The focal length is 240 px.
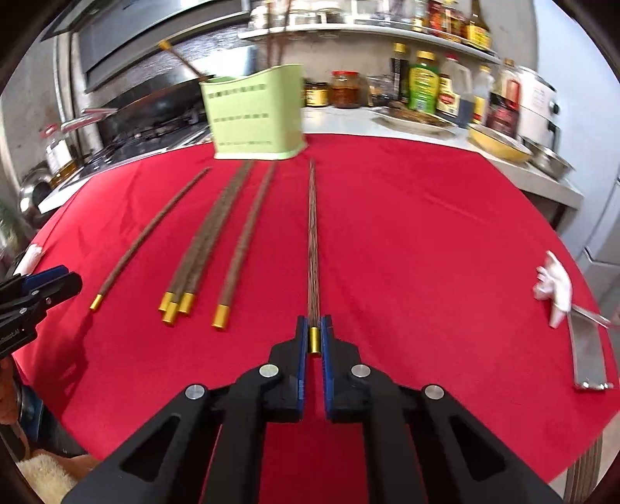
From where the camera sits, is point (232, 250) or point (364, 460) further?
point (232, 250)

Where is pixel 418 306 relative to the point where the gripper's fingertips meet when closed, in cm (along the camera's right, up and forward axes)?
(6.6, 1.0, 1.2)

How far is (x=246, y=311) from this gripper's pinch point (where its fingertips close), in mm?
46

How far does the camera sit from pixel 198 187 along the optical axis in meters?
0.27

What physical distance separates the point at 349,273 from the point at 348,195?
0.344 feet

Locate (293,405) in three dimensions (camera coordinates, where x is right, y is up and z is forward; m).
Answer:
(-0.006, -0.043, 0.065)

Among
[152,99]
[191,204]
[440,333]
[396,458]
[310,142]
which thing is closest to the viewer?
[396,458]

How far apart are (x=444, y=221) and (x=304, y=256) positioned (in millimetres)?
138

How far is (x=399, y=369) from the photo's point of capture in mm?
114

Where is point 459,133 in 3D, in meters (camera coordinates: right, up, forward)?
(0.405, 0.362, 0.493)

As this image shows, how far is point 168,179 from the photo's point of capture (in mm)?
304

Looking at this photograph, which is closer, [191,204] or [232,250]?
[232,250]

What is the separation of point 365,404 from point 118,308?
0.19 m

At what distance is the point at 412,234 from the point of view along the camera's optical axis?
0.19 metres

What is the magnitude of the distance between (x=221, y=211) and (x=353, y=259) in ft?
0.45

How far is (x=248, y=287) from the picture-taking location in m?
0.16

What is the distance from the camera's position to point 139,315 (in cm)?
14.1

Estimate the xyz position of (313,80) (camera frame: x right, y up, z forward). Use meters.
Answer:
(0.001, 0.625, 0.633)

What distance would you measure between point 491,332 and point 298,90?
35.0 centimetres

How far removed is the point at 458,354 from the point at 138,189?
1.478 ft

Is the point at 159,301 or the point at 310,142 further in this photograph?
the point at 310,142

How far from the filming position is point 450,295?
144 millimetres

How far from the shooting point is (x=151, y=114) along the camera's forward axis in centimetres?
45.6

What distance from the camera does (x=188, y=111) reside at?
0.55m

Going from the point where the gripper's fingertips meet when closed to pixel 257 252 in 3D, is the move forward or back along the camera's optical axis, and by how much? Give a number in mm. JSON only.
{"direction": "forward", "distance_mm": 51}

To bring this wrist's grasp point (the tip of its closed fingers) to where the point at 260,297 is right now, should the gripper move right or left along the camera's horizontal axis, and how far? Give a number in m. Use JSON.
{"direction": "left", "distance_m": 0.035}

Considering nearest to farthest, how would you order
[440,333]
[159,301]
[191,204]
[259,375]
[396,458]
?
1. [396,458]
2. [259,375]
3. [440,333]
4. [159,301]
5. [191,204]
